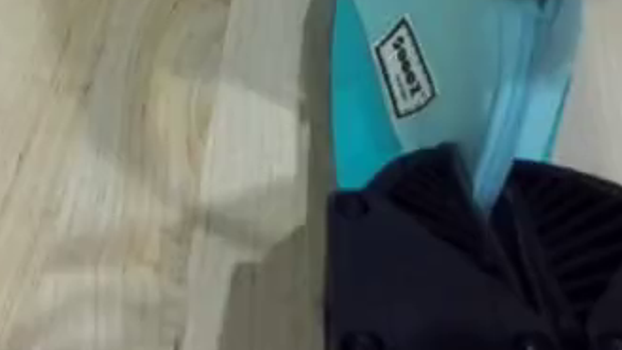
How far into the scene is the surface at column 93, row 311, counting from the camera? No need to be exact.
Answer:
23 cm
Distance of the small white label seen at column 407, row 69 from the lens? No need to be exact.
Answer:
21 cm
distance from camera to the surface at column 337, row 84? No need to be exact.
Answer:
26 cm
